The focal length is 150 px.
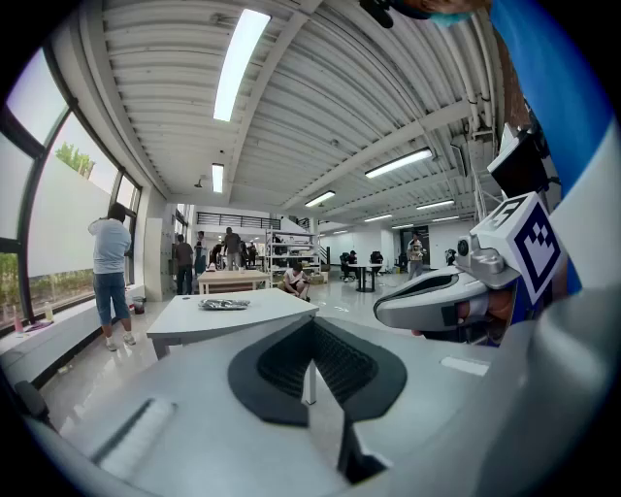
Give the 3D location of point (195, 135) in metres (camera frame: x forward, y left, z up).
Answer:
(1.479, 1.695, 1.637)

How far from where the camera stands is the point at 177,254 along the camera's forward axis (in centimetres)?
281.5

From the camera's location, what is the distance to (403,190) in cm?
336.7

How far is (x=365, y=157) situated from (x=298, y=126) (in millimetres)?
1219

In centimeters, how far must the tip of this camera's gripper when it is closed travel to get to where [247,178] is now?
365.9

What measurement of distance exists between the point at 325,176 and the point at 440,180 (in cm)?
269.2

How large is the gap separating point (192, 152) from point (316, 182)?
8.465 ft

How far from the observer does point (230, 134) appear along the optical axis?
1651mm

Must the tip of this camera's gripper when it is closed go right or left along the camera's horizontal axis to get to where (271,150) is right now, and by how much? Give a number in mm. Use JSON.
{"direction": "left", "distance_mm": 701}

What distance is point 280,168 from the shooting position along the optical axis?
2.75 metres

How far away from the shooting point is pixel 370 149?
6.672 feet

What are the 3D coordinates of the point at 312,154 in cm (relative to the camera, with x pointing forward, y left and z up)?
(236.3, -2.4, 165.7)

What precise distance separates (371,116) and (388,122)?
0.924ft

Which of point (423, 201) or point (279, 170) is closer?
point (279, 170)

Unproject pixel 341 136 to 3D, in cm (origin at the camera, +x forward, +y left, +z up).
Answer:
(189.4, -44.9, 169.2)

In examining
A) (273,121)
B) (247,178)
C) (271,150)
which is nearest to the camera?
(273,121)

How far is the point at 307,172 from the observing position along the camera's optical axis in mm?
2933

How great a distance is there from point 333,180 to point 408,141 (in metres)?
1.66

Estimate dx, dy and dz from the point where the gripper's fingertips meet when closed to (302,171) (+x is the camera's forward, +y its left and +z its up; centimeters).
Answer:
(278.1, 20.6, 166.6)

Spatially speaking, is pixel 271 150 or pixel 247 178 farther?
pixel 247 178

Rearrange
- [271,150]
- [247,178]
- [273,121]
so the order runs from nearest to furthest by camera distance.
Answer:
[273,121]
[271,150]
[247,178]

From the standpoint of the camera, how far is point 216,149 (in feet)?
6.21

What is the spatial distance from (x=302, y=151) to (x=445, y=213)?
5.67 metres

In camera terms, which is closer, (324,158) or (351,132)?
(351,132)

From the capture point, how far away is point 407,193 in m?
3.69

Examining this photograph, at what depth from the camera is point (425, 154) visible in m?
1.57
